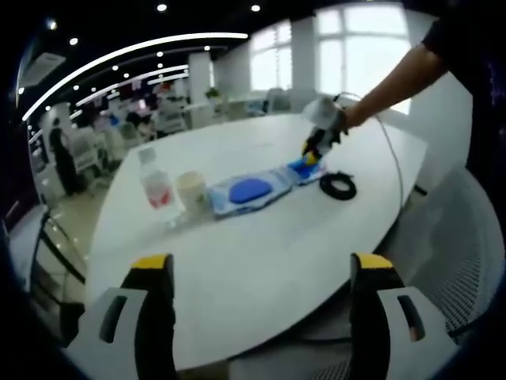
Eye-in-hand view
(1) Looking at this photo, what's the depth of the blue tissue pack? (in cm)
Solution: 47.2 cm
(2) Teleop here, how wide is the blue lid so I can set the jaws? (in cm)
Solution: 10.5 cm
(3) Depth to the paper cup, please. (in cm)
Solution: 31.3 cm
(4) Need the farther of the blue lid and the white oval table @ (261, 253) from the camera.
Solution: The blue lid
(5) what's the real distance the white oval table to the blue tissue pack @ (299, 169)
(in cm)
Solution: 28.2 cm
(6) How far is it from the blue lid @ (249, 191) over to the paper cup @ (191, 190)? (in cm)
Solution: 14.2 cm
